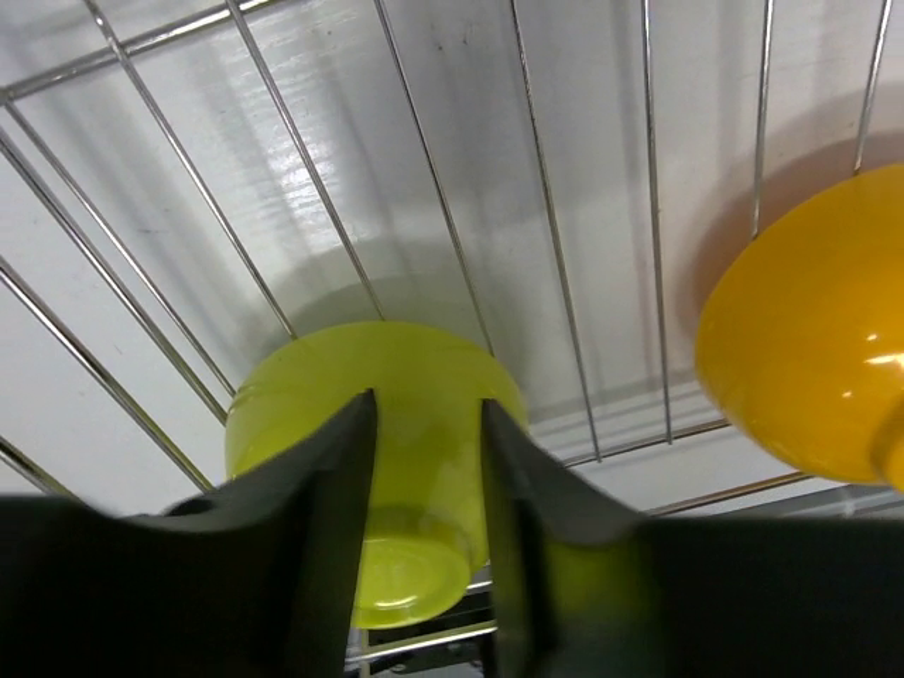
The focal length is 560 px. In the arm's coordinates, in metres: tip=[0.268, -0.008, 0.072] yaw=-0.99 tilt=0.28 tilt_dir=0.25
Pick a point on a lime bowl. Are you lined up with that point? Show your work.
Lime bowl: at (411, 360)
Where the gripper would land: (424, 351)
Offset right in the image ≈ -0.005 m
Offset up in the image ≈ -0.002 m
Image right, in the arm's axes = (cos(yaw), sin(yaw)) = (cos(-0.99), sin(-0.99)) = (0.549, -0.836)
Image up, in the arm's axes = (-sin(yaw), cos(yaw)) = (0.836, 0.549)
Move = offset right · image right + offset up · image up = -0.005 · (0.549, -0.836) + (-0.002) · (0.836, 0.549) = (-0.004, 0.003) m
Target = tip + move = (0.268, -0.008) + (-0.004, 0.003) = (0.264, -0.005) m
Length of the move = √((-0.004)² + 0.003²) = 0.005 m
Lined up (within 0.02 m)? 0.005 < 0.02, so yes
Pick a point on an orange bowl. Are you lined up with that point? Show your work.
Orange bowl: at (805, 355)
Where the gripper would land: (424, 351)
Offset right in the image ≈ 0.107 m
Offset up in the image ≈ 0.009 m
Image right, in the arm's axes = (cos(yaw), sin(yaw)) = (cos(-0.99), sin(-0.99)) = (0.549, -0.836)
Image up, in the arm's axes = (-sin(yaw), cos(yaw)) = (0.836, 0.549)
Move = offset right · image right + offset up · image up = 0.107 · (0.549, -0.836) + 0.009 · (0.836, 0.549) = (0.066, -0.085) m
Target = tip + move = (0.268, -0.008) + (0.066, -0.085) = (0.334, -0.093) m
Length of the move = √(0.066² + (-0.085)²) = 0.108 m
Lined up (within 0.02 m)? 0.108 ≥ 0.02, so no
